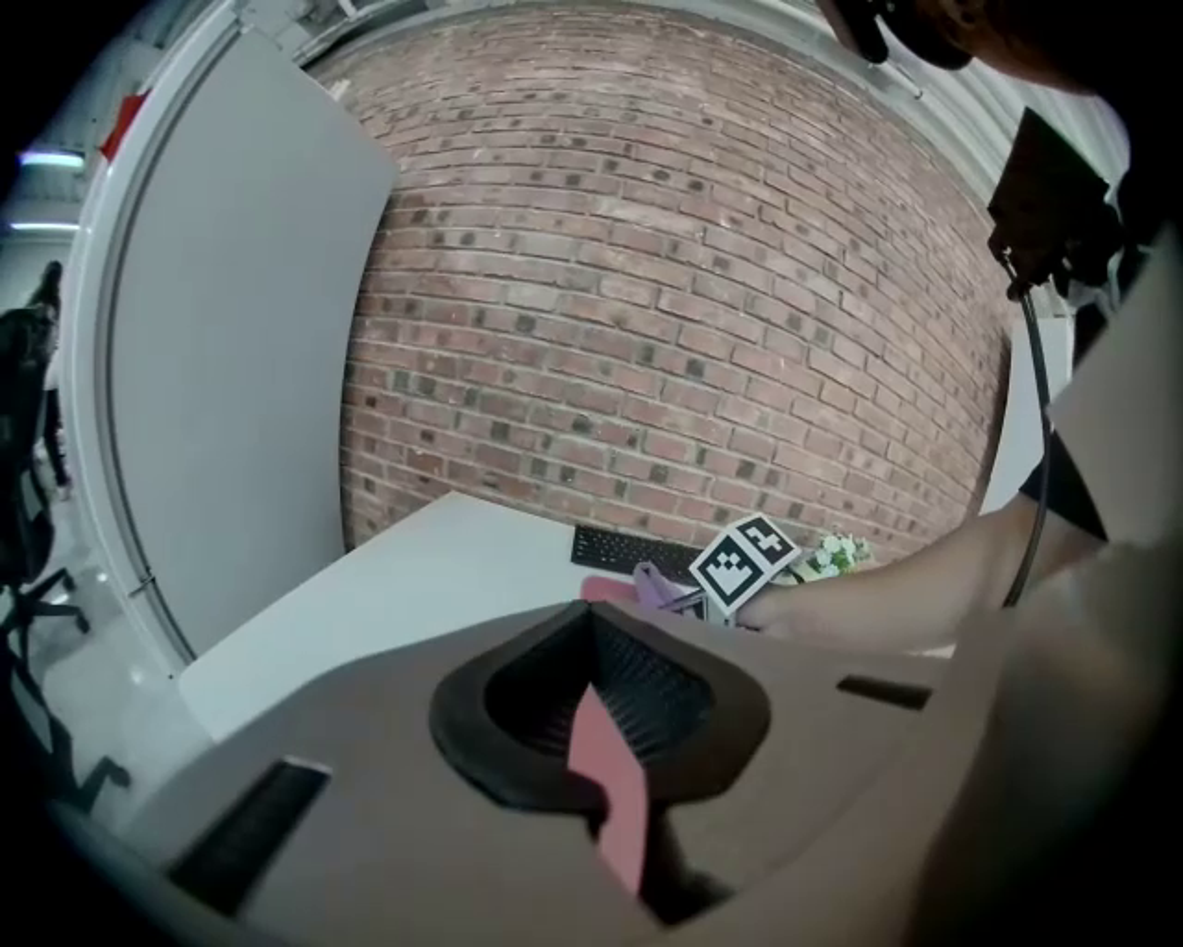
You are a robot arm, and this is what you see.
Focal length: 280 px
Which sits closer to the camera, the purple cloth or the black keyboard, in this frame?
purple cloth

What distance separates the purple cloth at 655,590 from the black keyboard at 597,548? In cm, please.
17.4

